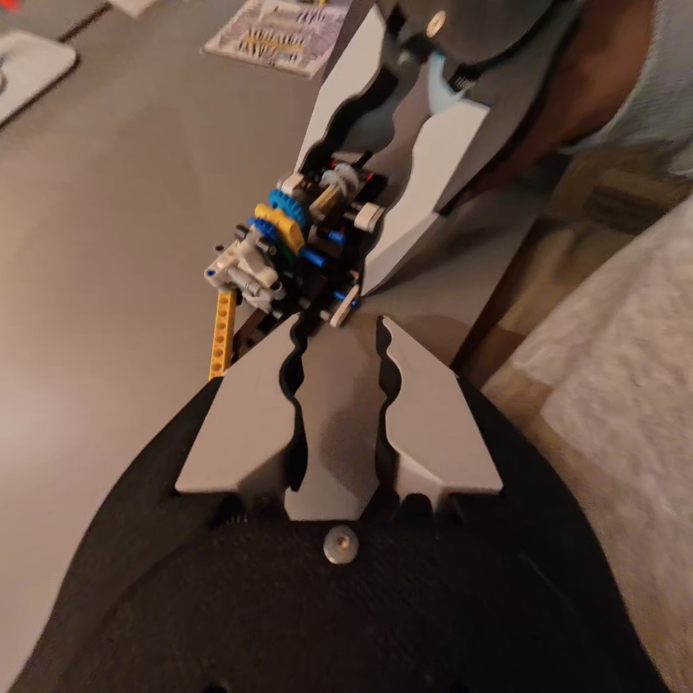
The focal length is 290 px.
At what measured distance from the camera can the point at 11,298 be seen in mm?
225

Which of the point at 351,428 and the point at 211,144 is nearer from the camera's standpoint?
the point at 351,428

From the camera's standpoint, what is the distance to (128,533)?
55mm

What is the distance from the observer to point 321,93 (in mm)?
161

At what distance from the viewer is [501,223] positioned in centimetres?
19.1

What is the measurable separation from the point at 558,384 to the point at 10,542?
0.957ft

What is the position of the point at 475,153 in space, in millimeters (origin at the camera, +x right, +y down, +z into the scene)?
(53, -79, 119)

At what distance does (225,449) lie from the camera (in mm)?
71

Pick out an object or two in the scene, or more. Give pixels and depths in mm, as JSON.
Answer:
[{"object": "yellow beam", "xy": [223, 337], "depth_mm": 162}, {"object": "white tray", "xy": [30, 71], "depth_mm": 337}, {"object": "instruction booklet", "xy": [277, 34], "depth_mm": 303}]

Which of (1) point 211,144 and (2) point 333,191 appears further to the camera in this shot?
(1) point 211,144

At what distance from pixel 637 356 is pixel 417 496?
9.0 centimetres

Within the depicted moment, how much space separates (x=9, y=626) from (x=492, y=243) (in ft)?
1.12

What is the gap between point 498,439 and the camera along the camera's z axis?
74 mm

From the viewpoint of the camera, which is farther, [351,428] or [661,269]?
[351,428]

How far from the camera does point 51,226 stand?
247mm

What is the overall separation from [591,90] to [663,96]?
0.04 m

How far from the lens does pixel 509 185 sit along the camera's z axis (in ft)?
0.66

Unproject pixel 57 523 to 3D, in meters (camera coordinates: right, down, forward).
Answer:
(-0.162, 0.099, 0.163)
